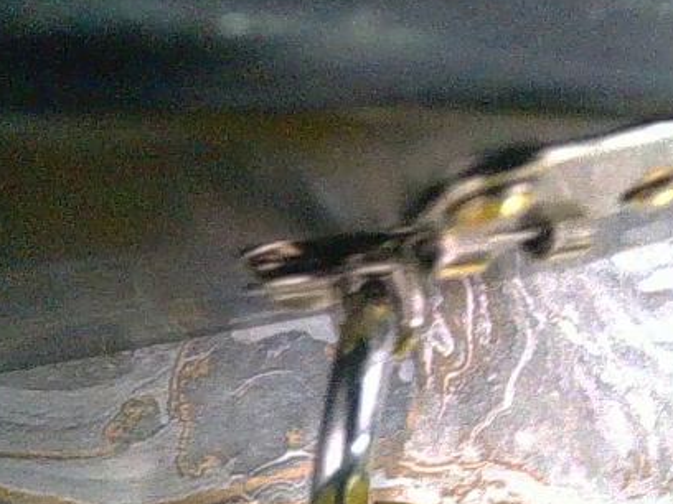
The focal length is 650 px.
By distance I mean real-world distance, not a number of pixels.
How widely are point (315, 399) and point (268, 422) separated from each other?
0.010m

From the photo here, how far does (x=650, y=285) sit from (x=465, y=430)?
81mm

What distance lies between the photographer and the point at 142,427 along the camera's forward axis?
96 mm

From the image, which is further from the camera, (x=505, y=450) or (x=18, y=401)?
(x=505, y=450)

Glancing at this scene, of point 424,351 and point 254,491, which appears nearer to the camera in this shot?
point 254,491

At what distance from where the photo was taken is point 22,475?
3.36 inches

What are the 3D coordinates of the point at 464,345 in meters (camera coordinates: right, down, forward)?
(0.027, 0.020, 0.136)

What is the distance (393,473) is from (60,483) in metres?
0.059

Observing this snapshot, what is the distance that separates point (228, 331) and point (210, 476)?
2.4 centimetres

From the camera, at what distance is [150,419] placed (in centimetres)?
9.7

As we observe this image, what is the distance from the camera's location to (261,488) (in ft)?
0.339

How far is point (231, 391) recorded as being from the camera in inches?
4.15

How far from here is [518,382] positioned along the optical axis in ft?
0.464

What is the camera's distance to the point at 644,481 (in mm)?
155

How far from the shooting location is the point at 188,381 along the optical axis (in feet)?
0.335

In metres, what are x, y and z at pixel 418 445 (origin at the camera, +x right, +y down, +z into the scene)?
(0.016, 0.037, 0.123)

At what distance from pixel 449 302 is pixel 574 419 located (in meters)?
0.043

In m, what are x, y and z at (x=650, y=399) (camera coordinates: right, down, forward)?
(0.080, 0.038, 0.165)

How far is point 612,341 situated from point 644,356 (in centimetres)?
1.3

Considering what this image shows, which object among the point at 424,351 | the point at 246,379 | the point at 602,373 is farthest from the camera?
the point at 602,373

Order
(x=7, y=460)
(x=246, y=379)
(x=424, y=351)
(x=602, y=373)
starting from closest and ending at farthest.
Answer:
(x=7, y=460), (x=246, y=379), (x=424, y=351), (x=602, y=373)

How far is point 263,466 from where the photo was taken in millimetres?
105

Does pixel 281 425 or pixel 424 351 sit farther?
pixel 424 351
